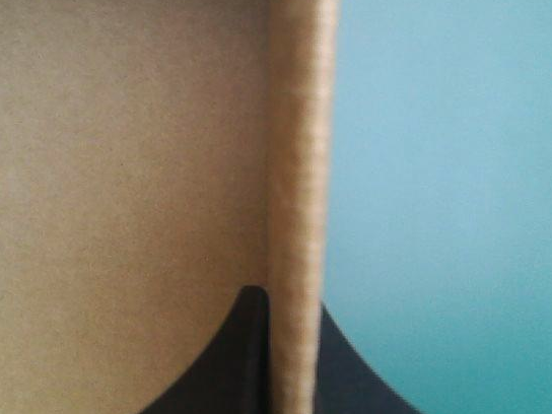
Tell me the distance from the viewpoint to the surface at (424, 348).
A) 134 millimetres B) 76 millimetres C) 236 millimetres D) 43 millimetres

C

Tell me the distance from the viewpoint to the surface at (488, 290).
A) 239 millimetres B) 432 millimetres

A

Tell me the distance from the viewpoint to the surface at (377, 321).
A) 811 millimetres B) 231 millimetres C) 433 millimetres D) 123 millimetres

B

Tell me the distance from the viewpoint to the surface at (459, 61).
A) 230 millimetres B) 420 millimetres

A

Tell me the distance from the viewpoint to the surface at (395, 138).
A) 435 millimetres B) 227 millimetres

B

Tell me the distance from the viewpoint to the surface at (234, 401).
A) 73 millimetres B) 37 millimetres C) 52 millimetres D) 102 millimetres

A

